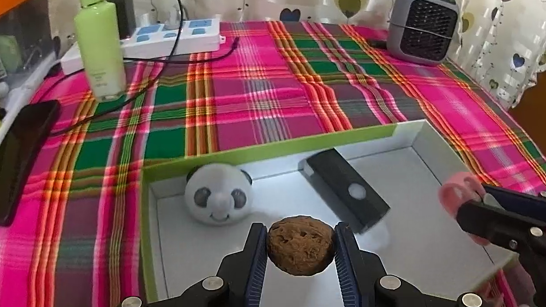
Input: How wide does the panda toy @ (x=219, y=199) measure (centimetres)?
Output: 4.8 centimetres
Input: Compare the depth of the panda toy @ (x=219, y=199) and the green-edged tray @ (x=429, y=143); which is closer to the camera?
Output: The panda toy
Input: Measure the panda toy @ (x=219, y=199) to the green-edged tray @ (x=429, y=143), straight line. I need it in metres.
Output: 0.189 metres
